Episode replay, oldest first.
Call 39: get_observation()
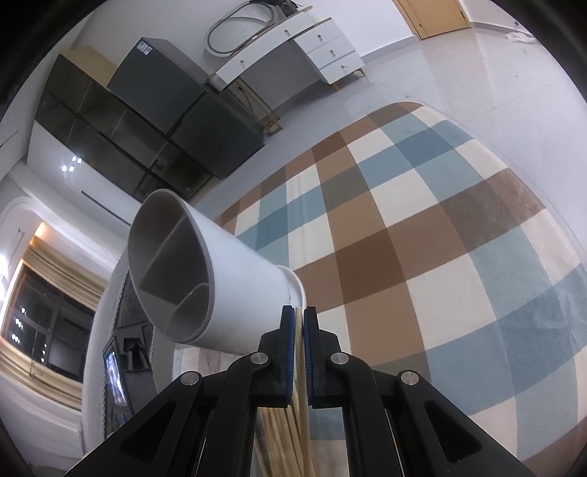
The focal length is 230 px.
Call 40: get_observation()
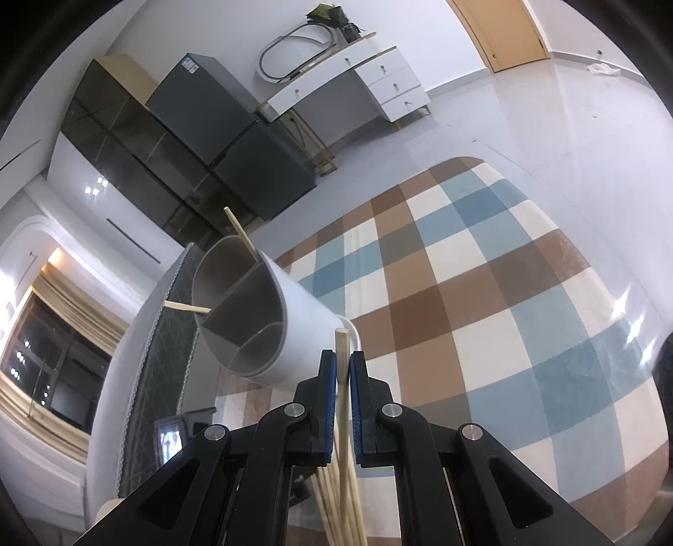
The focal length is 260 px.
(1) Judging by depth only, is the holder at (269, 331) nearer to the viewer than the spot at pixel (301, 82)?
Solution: yes
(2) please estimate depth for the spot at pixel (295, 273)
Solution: around 477 millimeters
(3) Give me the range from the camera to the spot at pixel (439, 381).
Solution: around 217 millimeters
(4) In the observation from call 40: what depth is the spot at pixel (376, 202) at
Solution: around 453 millimeters
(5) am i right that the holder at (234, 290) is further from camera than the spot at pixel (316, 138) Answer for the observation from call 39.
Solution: no
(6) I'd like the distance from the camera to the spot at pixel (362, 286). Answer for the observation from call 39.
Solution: around 207 millimeters
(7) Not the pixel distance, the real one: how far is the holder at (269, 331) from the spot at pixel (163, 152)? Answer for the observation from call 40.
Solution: around 2052 millimeters
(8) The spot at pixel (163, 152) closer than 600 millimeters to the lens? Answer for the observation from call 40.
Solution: no
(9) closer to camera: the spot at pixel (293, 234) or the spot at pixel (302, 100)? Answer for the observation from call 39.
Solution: the spot at pixel (293, 234)
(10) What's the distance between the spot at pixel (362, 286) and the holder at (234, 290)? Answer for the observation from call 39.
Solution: around 116 millimeters
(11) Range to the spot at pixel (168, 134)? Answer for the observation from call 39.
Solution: around 1343 millimeters
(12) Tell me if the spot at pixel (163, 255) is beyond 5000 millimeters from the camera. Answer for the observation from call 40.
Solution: no
